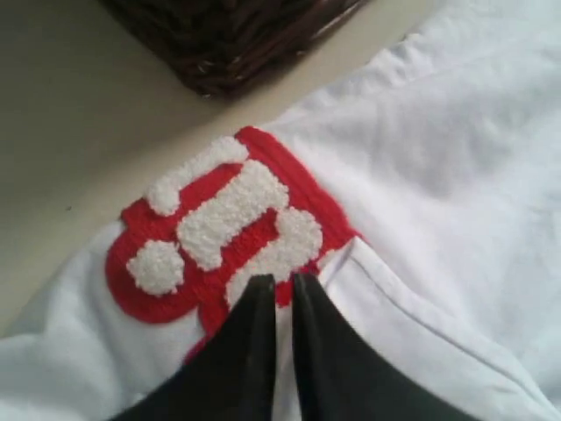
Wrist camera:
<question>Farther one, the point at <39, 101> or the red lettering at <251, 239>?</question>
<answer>point at <39, 101></answer>
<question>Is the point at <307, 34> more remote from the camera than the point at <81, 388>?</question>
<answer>yes</answer>
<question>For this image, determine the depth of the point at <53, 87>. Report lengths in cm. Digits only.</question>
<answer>24.0</answer>
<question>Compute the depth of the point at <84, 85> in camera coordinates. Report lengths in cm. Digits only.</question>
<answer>24.0</answer>
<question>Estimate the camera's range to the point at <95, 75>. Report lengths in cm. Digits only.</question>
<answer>24.3</answer>
